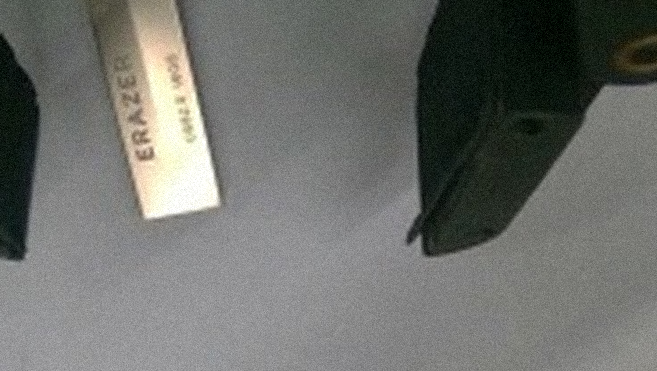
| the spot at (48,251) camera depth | 12 centimeters. |
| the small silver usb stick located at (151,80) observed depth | 11 centimeters. |
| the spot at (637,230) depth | 12 centimeters. |
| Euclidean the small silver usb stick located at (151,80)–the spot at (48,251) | 3 centimeters. |
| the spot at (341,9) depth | 11 centimeters. |
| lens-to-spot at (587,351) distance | 13 centimeters. |
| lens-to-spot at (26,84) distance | 11 centimeters. |
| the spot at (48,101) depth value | 11 centimeters. |
